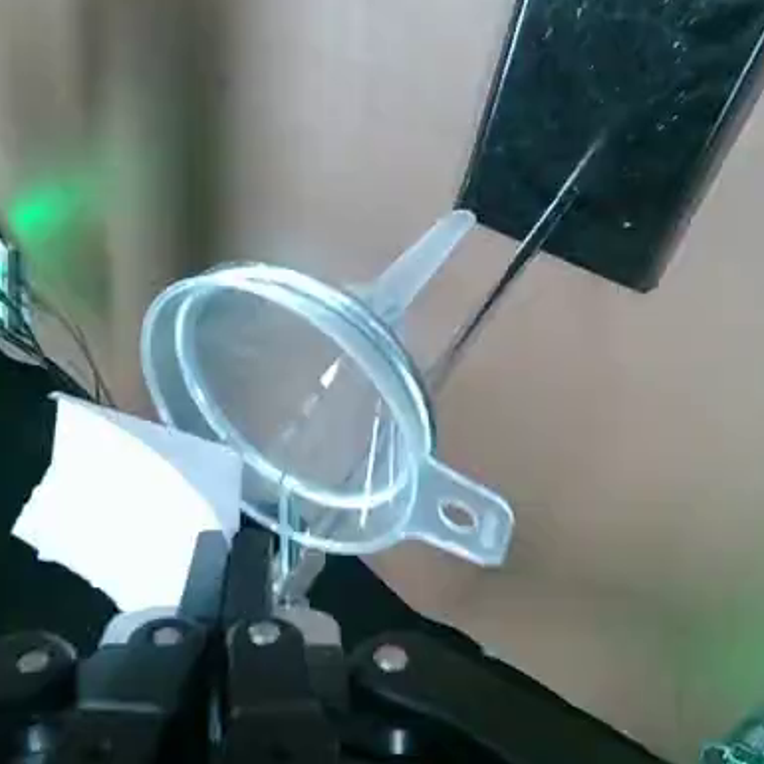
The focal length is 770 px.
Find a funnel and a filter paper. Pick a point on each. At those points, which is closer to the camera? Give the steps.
Funnel: pixel (278, 393), depth ≈ 23.5 cm
Filter paper: pixel (122, 495), depth ≈ 17.8 cm
Compare the depths: 17.8 < 23.5
Closer to the camera: filter paper
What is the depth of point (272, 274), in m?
0.197
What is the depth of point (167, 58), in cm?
61.2
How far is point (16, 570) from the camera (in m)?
0.841
